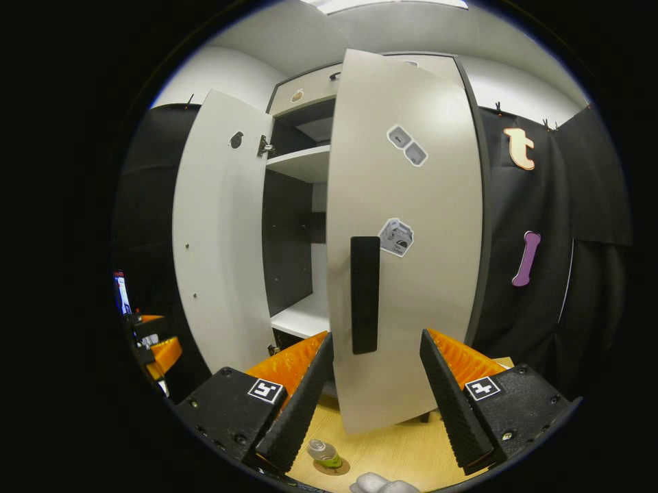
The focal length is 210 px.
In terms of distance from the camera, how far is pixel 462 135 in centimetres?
24.5

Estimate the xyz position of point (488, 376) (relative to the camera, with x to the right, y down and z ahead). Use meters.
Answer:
(0.069, 0.068, 0.053)

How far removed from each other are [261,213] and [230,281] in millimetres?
189

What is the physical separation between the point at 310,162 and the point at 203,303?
0.398 metres

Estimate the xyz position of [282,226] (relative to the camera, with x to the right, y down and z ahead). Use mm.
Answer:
(-127, -60, 544)

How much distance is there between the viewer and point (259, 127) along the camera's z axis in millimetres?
380

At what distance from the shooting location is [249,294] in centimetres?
43.7

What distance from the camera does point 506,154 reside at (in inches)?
23.04

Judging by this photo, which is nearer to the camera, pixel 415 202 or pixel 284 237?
pixel 415 202

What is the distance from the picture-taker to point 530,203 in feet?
1.845

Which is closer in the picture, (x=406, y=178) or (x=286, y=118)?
(x=406, y=178)

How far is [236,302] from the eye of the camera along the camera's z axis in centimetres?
39.9

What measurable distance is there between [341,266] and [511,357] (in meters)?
1.208

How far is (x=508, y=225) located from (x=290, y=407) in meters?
0.981

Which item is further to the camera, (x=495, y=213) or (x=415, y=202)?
(x=495, y=213)

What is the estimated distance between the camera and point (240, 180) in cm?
38.5

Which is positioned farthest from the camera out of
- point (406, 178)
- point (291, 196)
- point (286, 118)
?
point (291, 196)

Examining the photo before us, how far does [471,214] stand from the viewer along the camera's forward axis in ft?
0.869

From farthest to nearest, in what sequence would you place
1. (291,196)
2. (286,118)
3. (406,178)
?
(291,196) > (286,118) > (406,178)

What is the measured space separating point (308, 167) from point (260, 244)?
0.234 m

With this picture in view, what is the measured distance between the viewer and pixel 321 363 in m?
0.113

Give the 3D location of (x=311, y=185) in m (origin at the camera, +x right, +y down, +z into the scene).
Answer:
(-0.063, -0.224, 0.642)

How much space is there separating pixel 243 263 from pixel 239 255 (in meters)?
0.024
